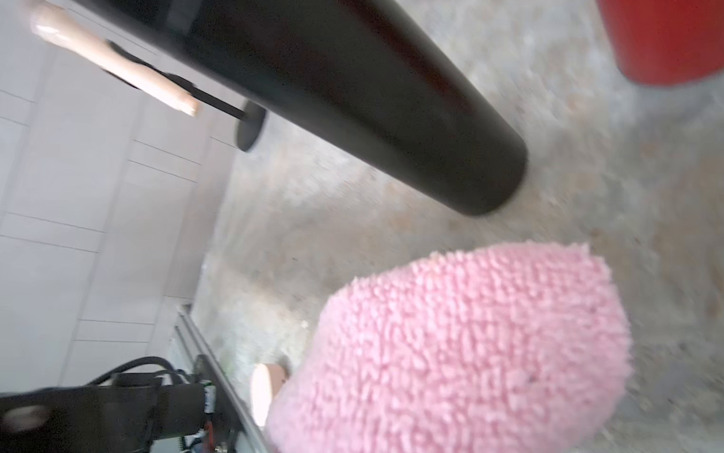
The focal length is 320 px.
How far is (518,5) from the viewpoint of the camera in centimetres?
24.5

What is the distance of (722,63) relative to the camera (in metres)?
0.14

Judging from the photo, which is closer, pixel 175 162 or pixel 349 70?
pixel 349 70

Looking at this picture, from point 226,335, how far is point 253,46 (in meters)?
0.50

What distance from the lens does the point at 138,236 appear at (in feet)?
2.29

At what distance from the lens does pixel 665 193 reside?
0.15m

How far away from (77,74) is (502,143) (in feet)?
2.50

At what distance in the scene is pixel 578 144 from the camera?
0.19 meters

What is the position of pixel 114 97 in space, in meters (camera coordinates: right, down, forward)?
(-0.469, -0.229, 0.648)

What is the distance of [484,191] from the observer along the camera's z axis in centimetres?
19.9

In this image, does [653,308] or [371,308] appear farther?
[653,308]

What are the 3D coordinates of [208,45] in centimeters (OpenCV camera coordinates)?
(-4.9, -5.4, 10.7)

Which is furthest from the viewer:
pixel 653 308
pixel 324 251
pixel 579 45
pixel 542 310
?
pixel 324 251

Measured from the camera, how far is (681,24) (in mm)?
126

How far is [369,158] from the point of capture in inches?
6.43

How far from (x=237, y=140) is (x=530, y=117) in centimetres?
59.5

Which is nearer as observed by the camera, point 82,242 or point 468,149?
point 468,149

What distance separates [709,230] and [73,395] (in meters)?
0.27

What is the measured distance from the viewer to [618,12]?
134mm

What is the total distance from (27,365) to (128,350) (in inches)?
5.82

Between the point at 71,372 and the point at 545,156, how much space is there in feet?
2.90

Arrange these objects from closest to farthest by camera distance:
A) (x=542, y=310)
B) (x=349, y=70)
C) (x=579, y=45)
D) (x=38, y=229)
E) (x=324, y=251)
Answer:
1. (x=542, y=310)
2. (x=349, y=70)
3. (x=579, y=45)
4. (x=324, y=251)
5. (x=38, y=229)

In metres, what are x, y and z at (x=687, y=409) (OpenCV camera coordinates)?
(0.142, 0.074, 0.129)
